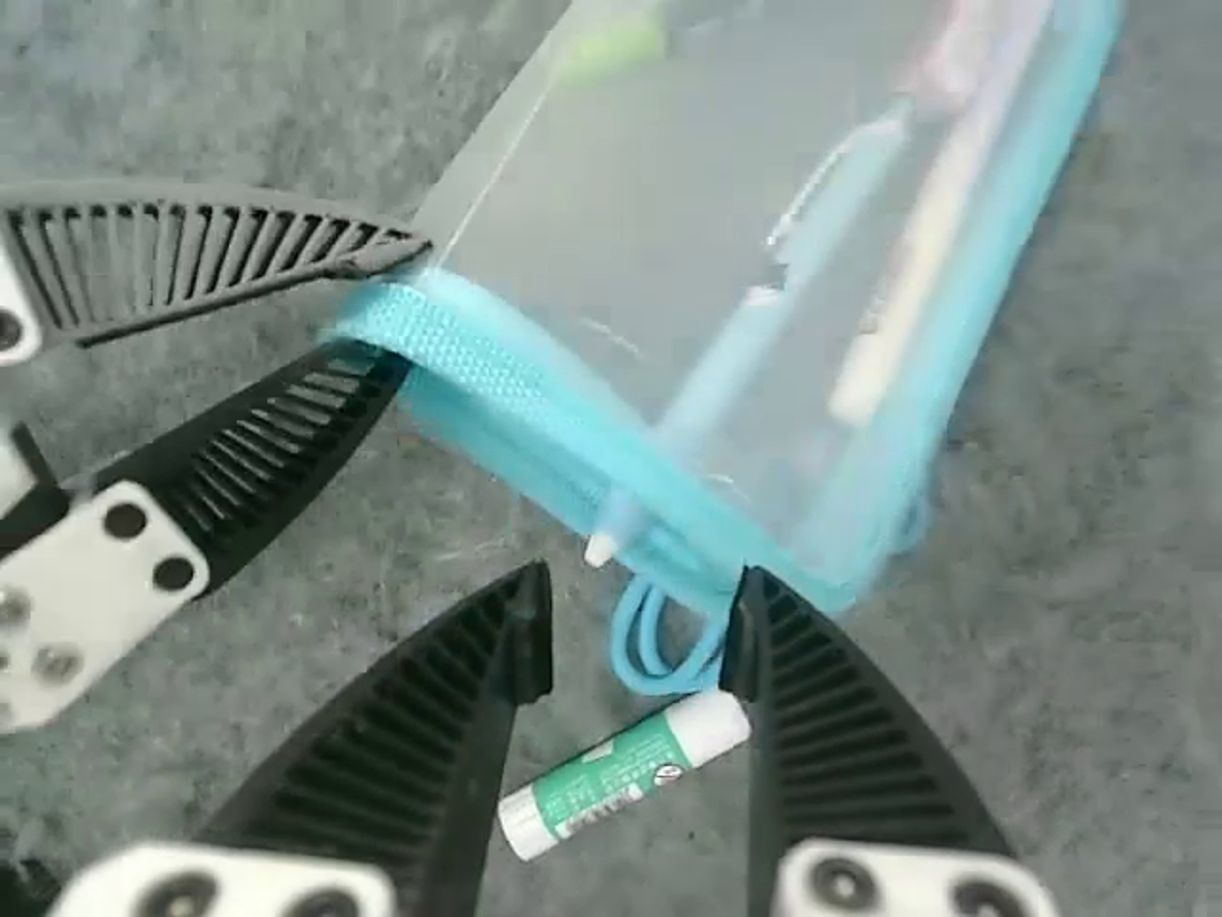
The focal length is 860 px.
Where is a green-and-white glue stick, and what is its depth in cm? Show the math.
Pixel: (615, 774)
Edge pixels: (605, 739), (638, 799)
Span in the image = √((638 - 605)² + (799 - 739)²) = 68 px
Physical span ≈ 2.0 cm
Distance from the camera = focal length · physical span / span in the image = 860 · 2.0 / 68 = 25.3 cm
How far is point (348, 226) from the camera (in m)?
0.14
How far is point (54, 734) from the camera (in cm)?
25.6
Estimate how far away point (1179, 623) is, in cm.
29.0
